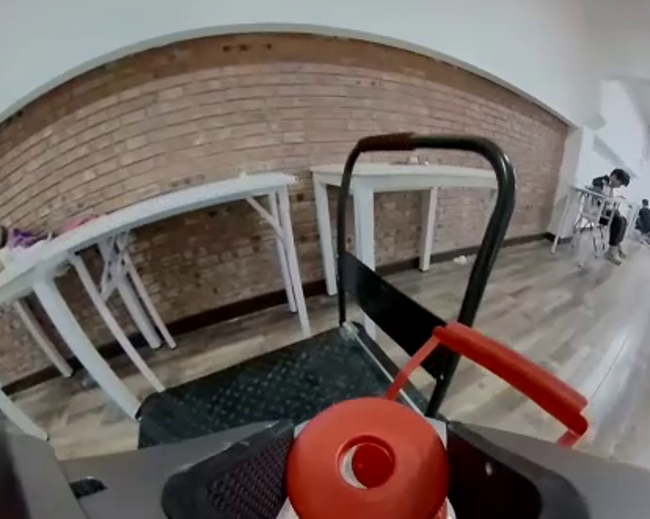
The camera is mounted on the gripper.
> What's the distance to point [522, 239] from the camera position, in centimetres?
Approximately 207.3 cm.
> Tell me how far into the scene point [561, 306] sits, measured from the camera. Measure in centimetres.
Approximately 109.3 cm.
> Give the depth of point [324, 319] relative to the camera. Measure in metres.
Approximately 1.287 m.
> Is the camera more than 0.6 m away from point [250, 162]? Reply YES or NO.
YES.
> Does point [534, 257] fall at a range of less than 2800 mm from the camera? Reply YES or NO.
YES.
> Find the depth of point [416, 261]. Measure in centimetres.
Approximately 169.1 cm.
